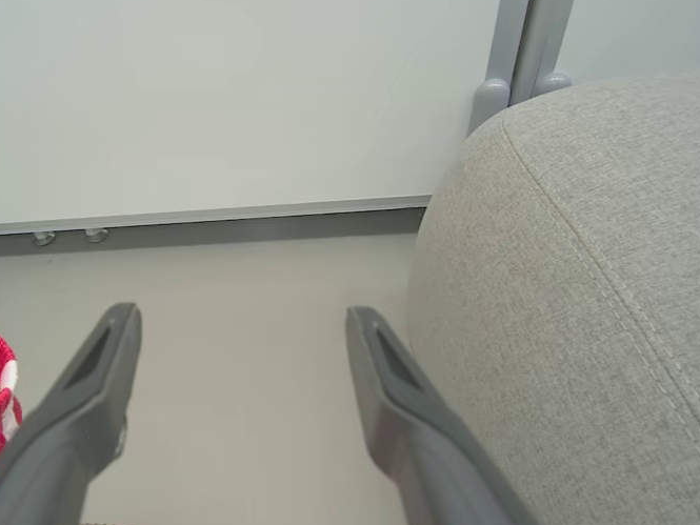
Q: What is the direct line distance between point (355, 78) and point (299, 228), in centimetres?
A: Just about 26.2 centimetres.
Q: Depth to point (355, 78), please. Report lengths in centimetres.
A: The depth is 64.2 centimetres.
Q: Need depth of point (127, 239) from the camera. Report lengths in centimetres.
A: 80.3 centimetres from the camera.
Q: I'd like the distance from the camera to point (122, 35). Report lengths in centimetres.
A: Around 56.3 centimetres.
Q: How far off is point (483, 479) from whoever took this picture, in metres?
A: Estimated at 0.073 metres.
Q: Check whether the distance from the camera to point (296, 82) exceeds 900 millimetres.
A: no
